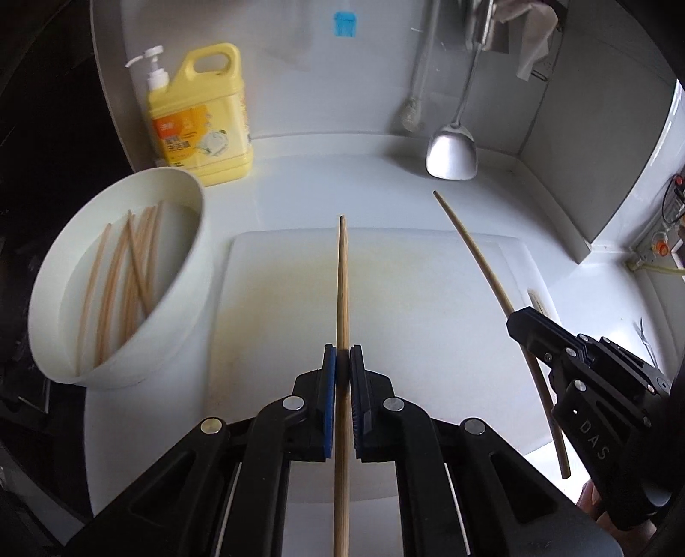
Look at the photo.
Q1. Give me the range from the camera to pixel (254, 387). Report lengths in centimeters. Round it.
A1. 20

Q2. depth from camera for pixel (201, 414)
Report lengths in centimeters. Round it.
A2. 19

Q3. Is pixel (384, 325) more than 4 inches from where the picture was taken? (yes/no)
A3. Yes.

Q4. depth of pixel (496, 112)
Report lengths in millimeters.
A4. 358

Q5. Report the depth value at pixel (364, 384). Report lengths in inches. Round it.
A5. 3

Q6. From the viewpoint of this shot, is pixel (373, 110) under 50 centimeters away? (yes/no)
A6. Yes.

